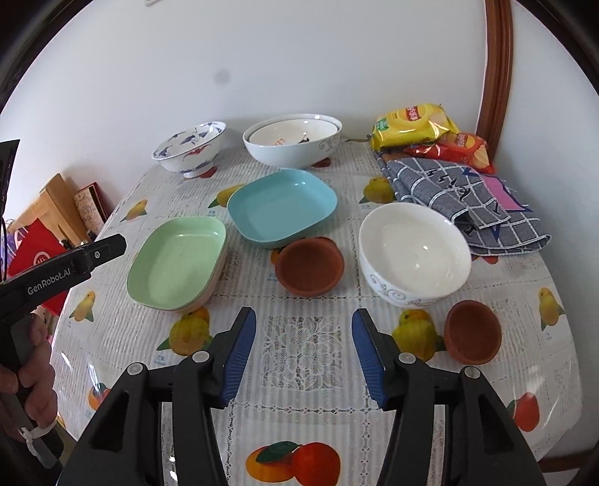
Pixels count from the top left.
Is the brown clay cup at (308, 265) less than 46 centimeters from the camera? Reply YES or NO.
YES

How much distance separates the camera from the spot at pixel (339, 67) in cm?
Its depth is about 38.7 centimeters.

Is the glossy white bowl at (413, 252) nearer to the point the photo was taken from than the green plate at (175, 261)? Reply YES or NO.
YES

